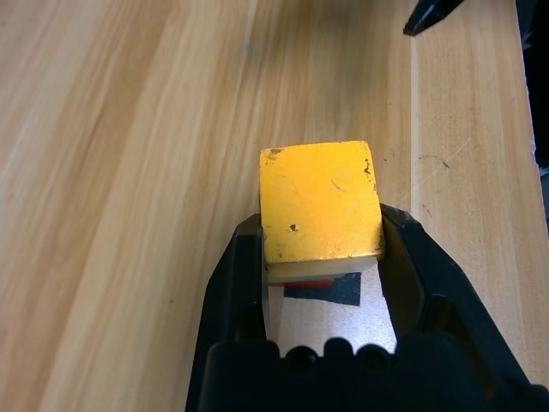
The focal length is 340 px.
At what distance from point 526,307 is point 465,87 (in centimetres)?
17.2

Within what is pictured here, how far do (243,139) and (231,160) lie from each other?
0.020 m

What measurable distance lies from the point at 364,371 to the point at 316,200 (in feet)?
0.213

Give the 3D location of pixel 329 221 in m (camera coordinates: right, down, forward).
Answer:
(0.018, 0.004, 0.112)

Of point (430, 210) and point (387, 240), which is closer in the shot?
point (387, 240)

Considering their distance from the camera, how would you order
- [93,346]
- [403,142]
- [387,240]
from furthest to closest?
[403,142]
[93,346]
[387,240]

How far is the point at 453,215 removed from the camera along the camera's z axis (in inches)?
9.30

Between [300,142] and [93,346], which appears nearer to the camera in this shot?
[93,346]

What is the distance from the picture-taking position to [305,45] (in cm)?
29.3

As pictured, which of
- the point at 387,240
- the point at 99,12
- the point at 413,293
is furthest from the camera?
the point at 99,12

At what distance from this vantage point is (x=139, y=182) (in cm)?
25.2

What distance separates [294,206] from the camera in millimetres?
115

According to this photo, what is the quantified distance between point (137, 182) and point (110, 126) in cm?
5.8

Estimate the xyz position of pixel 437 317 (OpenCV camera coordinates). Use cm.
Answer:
(4.0, 2.7, 8.4)

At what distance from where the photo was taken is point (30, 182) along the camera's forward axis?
25.3cm

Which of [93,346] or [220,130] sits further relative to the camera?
[220,130]

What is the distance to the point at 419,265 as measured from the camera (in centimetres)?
9.0

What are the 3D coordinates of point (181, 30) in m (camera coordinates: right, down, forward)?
(-0.085, -0.161, 0.304)

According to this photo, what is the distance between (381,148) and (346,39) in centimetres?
11.0

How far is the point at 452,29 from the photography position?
0.963 feet

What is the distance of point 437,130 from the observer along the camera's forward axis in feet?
0.852

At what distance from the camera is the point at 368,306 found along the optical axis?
21.7 centimetres

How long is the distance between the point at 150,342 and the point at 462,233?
0.718 feet
